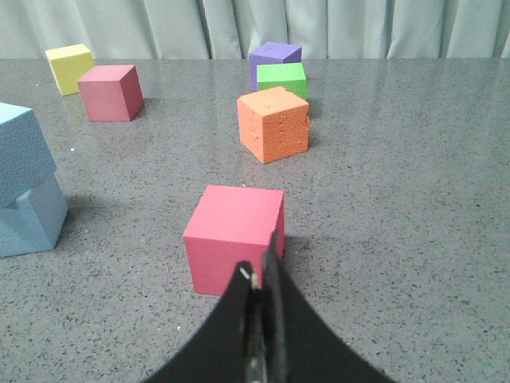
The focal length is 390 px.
Query: If this photo were flipped horizontally, left to right, would the red cube at (110, 91) be on the left or right side of the purple block at (273, 52)?
Result: Right.
Query: After rotating the image a quarter turn to the right, would the red cube at (110, 91) sit below or above the purple block at (273, 52)?
Result: Above.
